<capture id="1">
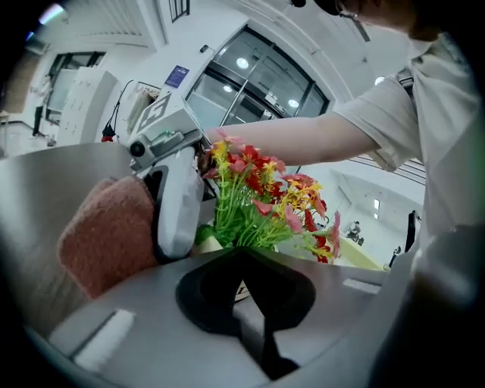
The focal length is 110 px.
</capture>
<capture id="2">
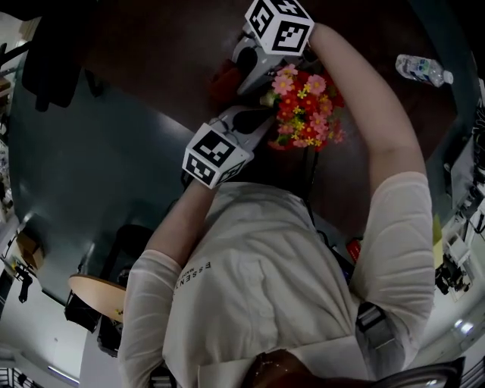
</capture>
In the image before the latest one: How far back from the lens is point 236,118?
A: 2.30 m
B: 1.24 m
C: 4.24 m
A
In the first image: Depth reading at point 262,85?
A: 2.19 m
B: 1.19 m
A
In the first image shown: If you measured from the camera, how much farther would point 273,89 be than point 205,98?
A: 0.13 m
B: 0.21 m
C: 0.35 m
C
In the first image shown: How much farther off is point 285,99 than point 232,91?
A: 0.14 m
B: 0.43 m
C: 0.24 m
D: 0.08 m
B
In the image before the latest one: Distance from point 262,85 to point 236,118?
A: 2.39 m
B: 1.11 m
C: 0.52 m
B
